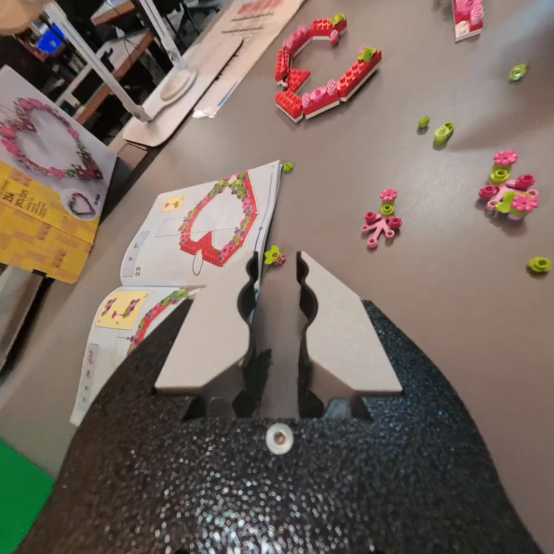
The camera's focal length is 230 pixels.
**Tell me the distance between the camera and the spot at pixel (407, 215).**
roughly 0.152 metres

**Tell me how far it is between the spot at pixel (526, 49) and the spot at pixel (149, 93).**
roughly 1.811 metres

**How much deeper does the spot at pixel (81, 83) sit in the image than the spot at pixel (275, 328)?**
roughly 0.971 metres

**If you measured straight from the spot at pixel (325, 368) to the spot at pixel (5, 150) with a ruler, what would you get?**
roughly 0.402 metres

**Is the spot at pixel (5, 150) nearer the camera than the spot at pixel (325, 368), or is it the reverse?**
the spot at pixel (325, 368)

